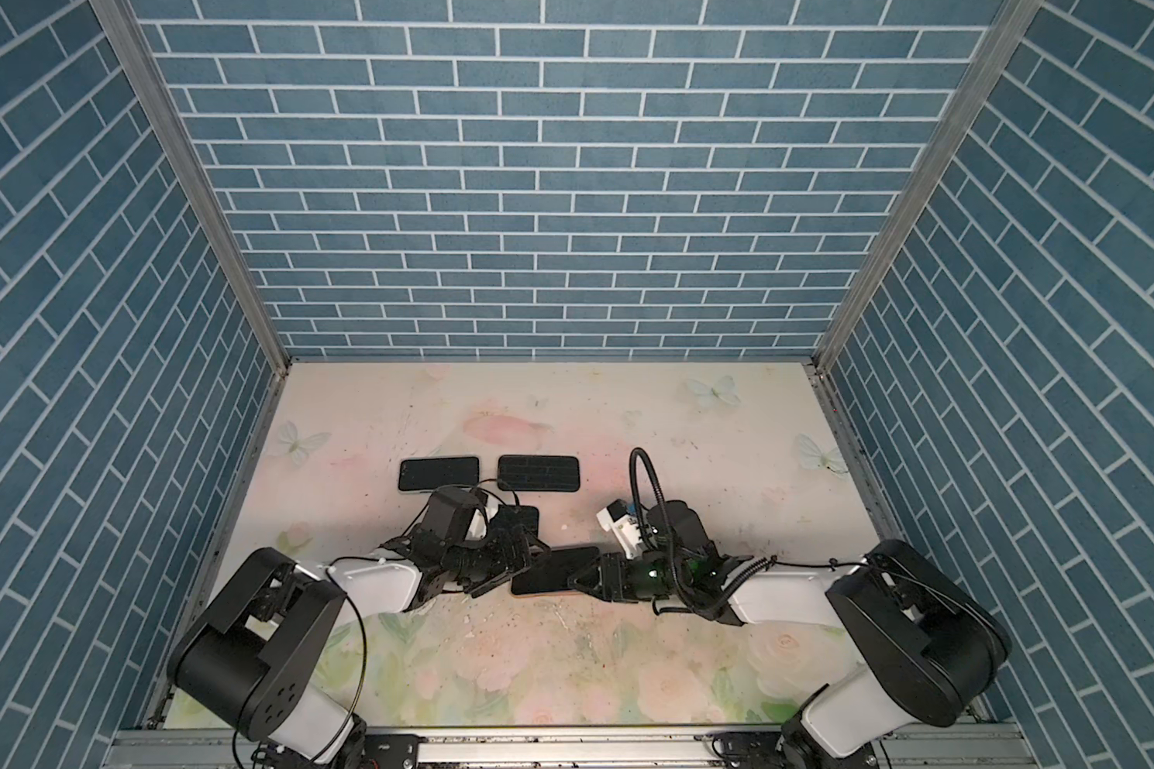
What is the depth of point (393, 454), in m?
1.08
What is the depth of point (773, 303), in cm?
116.5
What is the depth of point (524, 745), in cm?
77.9
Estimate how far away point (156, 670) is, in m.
0.87
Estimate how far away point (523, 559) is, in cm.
79.9
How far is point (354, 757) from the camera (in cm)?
66.5
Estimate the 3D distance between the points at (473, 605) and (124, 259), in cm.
70.7
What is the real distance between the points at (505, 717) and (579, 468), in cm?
43.2
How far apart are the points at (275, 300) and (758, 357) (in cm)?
104.0
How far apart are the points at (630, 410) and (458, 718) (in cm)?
63.8
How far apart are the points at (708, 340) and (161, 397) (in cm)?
102.9
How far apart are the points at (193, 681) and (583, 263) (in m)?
0.88
